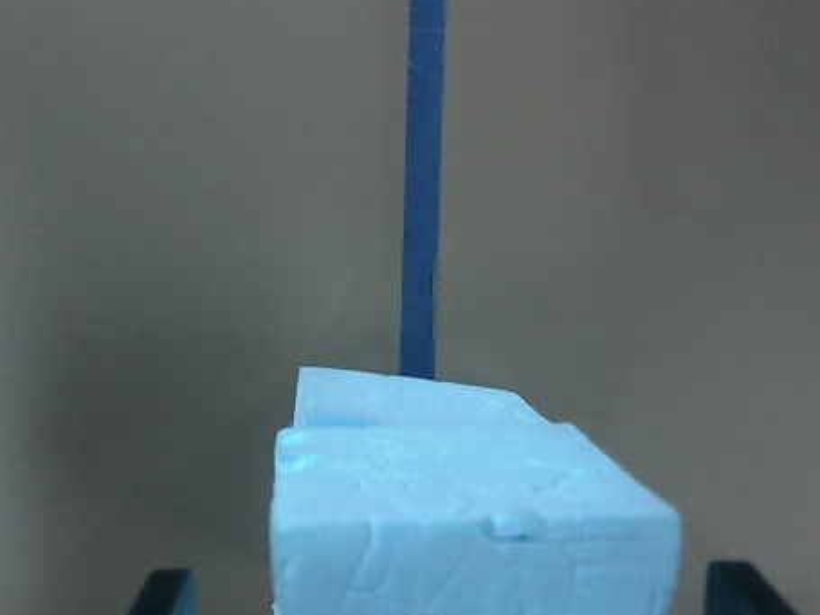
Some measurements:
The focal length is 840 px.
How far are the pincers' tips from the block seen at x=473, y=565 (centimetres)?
It measures 3.9 centimetres.
